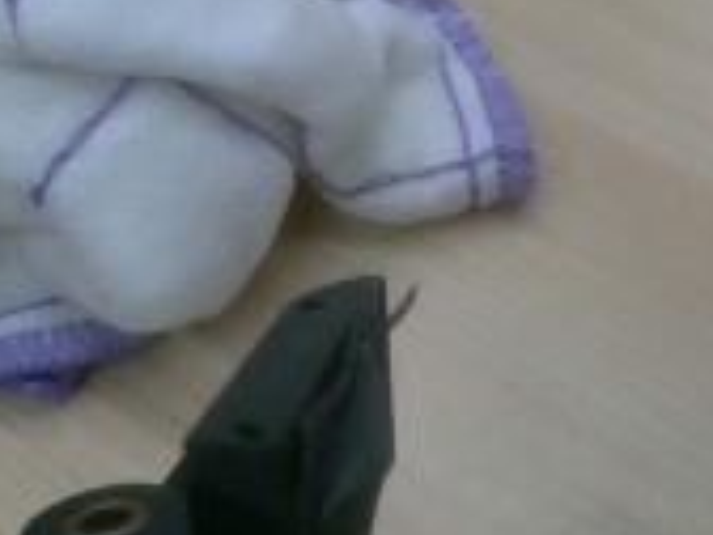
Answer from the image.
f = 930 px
Q: So how far away from us is the cloth at pixel column 44, row 91 in this picture in millimetres? A rough figure will do.
A: 139
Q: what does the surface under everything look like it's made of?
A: it looks like light wood or a wood-effect laminate.
Q: Which is nearer to us in this shot, point column 681, row 91 or point column 655, row 380?
A: point column 655, row 380
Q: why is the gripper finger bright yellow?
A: it's not yellow, it's black
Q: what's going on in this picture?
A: a dark gripper finger is pointing towards a crumpled white cloth with purple lines and edging on a light wooden-looking surface.
Q: Judging from the image, how far is the cloth at pixel column 44, row 91 from point column 413, row 197 in millimetres? A rough figure will do.
A: 59
